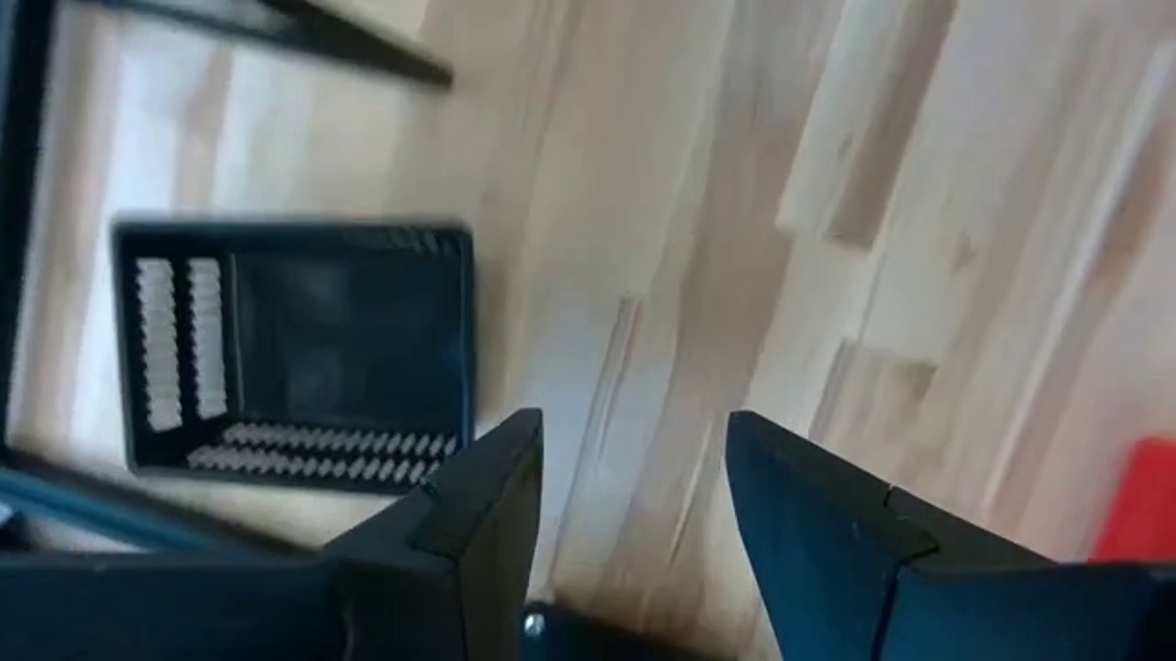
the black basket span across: 0.152 m.
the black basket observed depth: 0.299 m.
